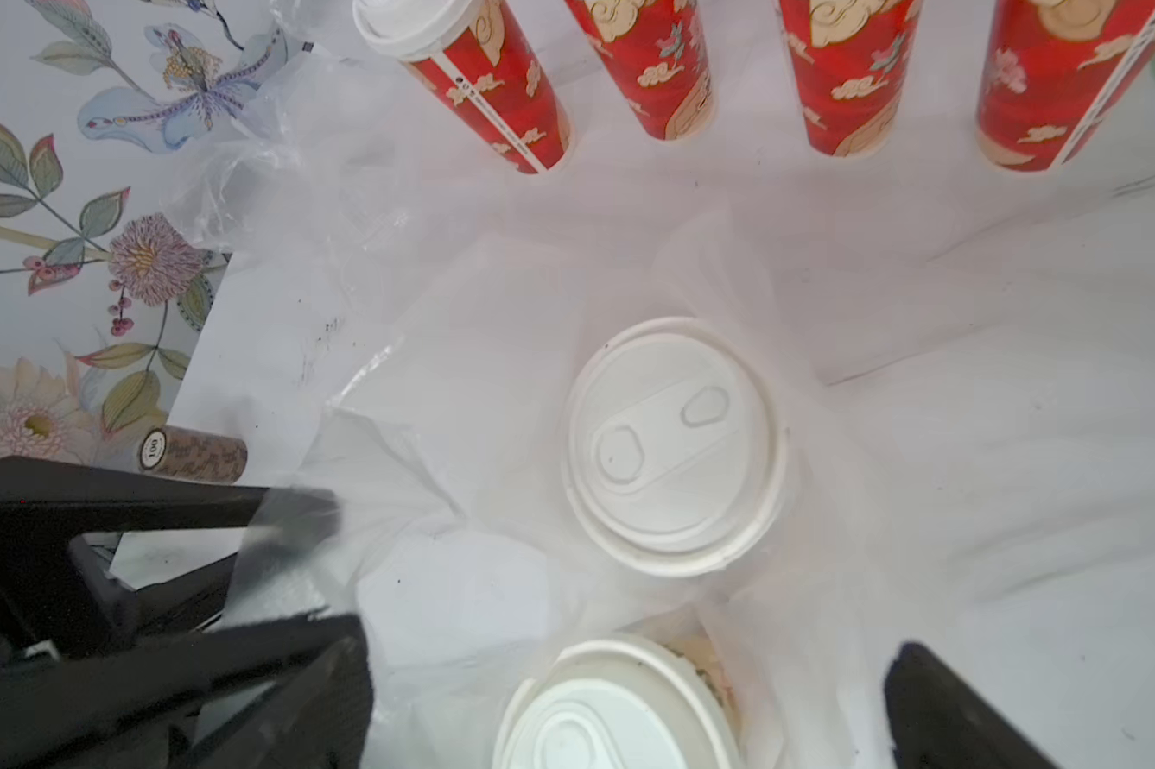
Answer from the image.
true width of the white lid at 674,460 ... 80 mm
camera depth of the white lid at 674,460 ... 201 mm
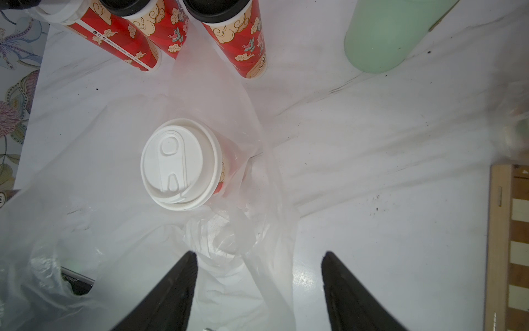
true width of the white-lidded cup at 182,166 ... 84 mm
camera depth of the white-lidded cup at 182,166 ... 177 mm
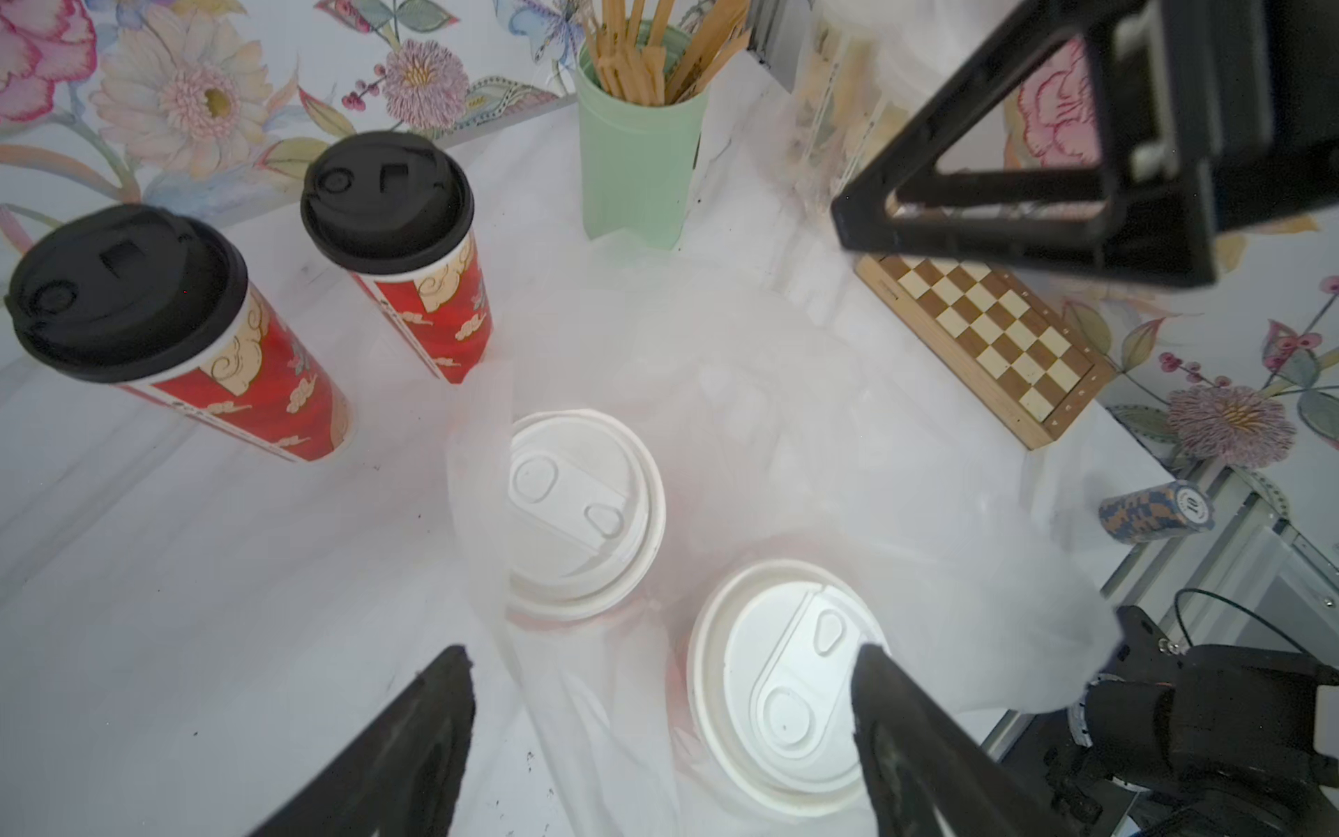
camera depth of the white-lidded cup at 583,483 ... 205 mm
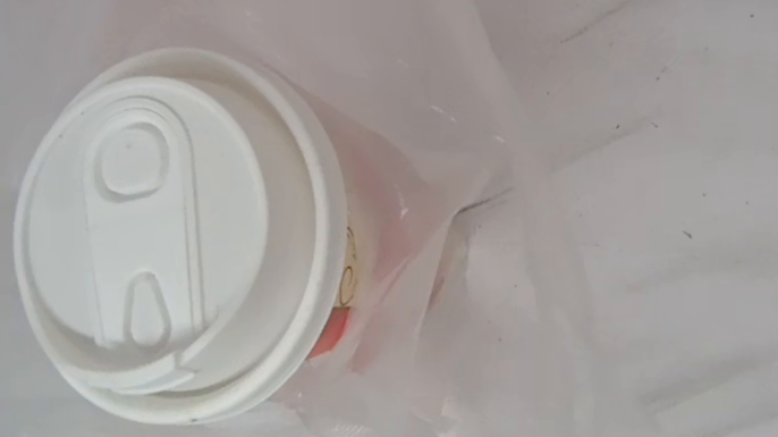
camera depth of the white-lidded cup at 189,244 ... 178 mm
